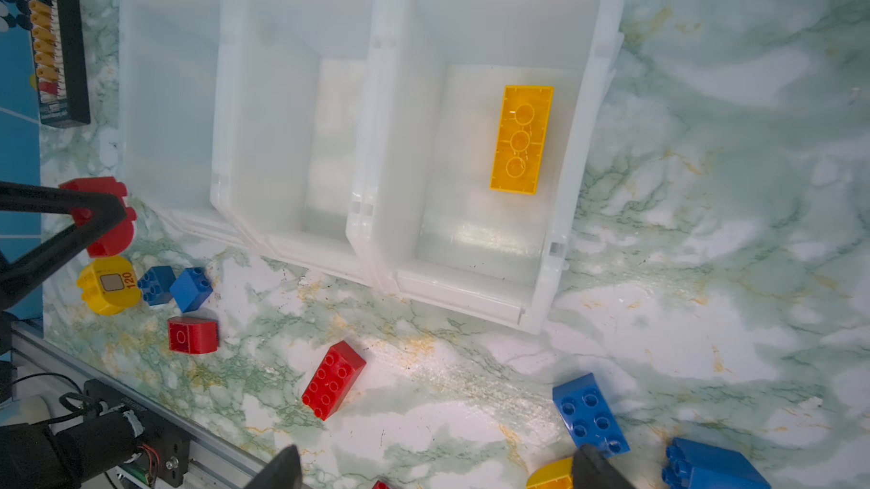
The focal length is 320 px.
**If the goal is clearance from the blue block at (580,402), is the correct sideways move for the gripper right or left?**
left

**Straight-line distance from the fingertips of the gripper to the yellow lego at (526,100): greater than 0.09 m? Reply YES or NO.**
YES

**Consider the red lego at (337,372). Is the blue block at (580,402) to its right or its left in the image?**
right

**Answer up or down. In the frame, which way is the red lego at (337,372) from the yellow lego at (526,100)?**
down

**Starting at the yellow lego at (526,100) in the picture, would you move down or up to reach the blue block at (580,402)?**
down

